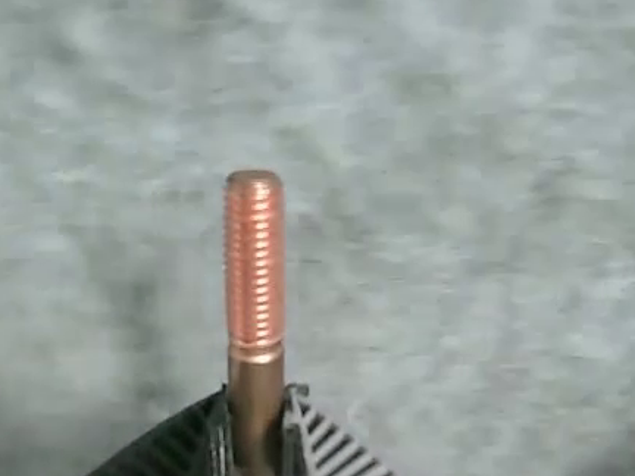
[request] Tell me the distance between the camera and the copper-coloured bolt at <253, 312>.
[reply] about 10.6 centimetres
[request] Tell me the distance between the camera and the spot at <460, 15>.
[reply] about 14.9 centimetres
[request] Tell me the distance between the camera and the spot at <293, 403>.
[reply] about 11.5 centimetres
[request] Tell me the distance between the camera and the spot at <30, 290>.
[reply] about 17.2 centimetres
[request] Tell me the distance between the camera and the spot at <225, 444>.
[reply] about 11.4 centimetres
